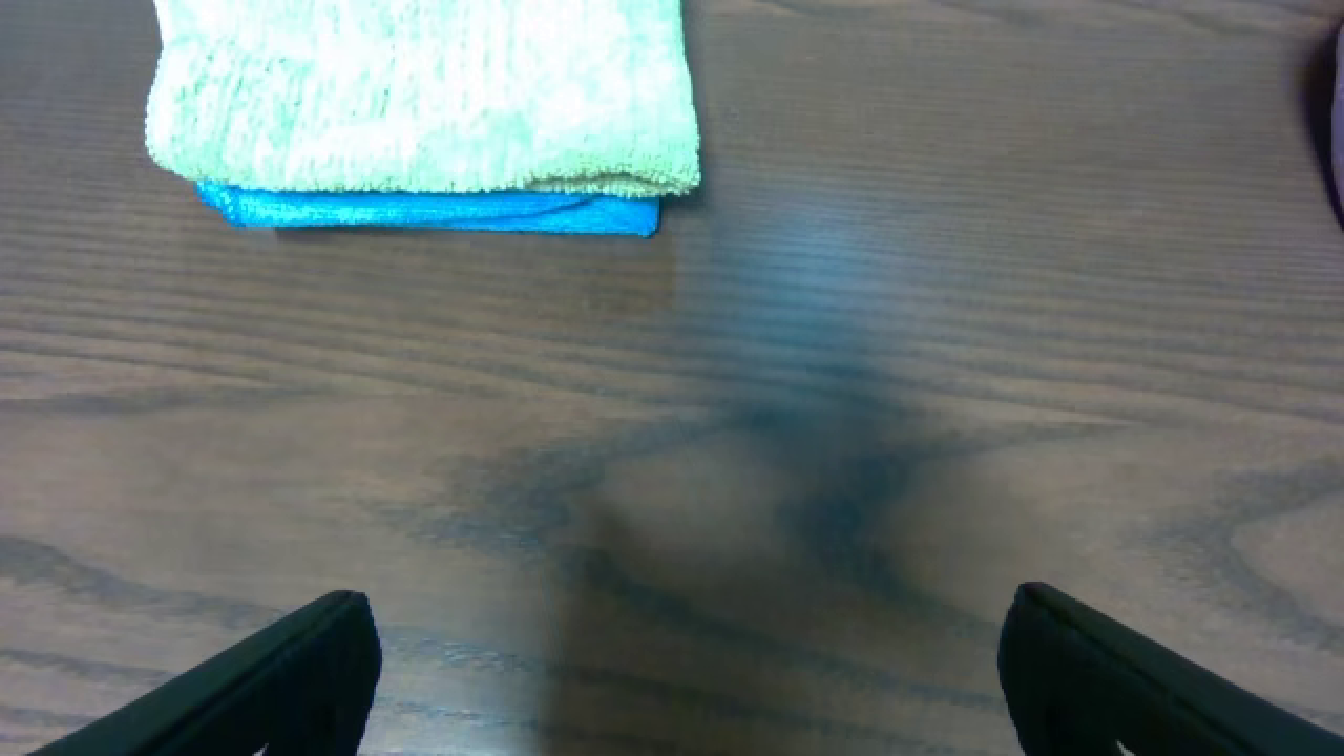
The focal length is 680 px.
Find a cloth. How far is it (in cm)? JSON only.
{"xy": [324, 95], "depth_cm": 19.8}
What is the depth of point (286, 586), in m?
0.192
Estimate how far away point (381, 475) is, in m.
0.205
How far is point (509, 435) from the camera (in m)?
0.210
